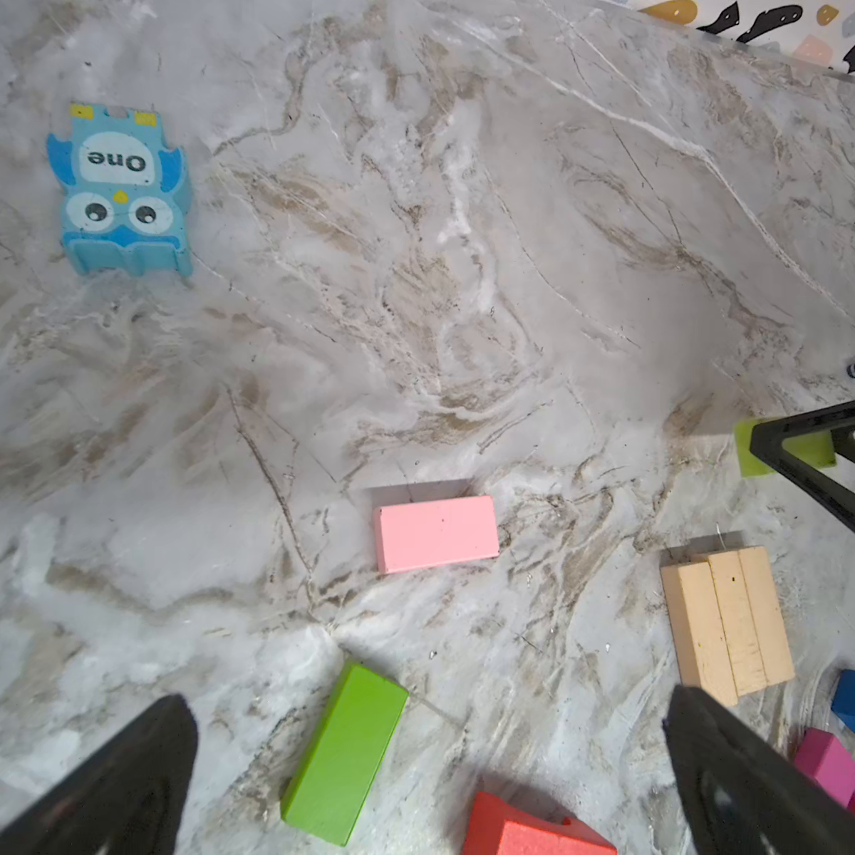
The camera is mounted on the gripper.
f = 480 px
the tan block at [762, 592] vs the pink block at [425, 532] nearer	the pink block
the pink block at [425, 532] length	6.2 centimetres
the tan block at [762, 592] ↔ the green block at [330, 785] distance	27.0 centimetres
